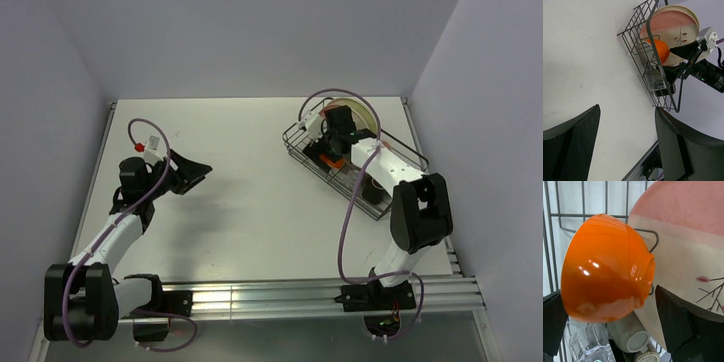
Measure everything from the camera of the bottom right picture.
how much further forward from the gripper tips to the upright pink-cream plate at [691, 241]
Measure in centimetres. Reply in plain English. Looking down the gripper's axis, the fingertips are behind the upright pink-cream plate at [691, 241] by 3.3 cm.
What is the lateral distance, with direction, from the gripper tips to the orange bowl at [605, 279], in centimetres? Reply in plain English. The arm's lateral step to align the jaws with the orange bowl at [605, 279] is 0.5 cm to the left.
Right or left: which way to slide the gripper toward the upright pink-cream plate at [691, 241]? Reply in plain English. With the gripper as reference, the upright pink-cream plate at [691, 241] sits to the right.
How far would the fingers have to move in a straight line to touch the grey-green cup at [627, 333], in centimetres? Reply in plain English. Measured from the fingertips, the grey-green cup at [627, 333] is 10.0 cm away.
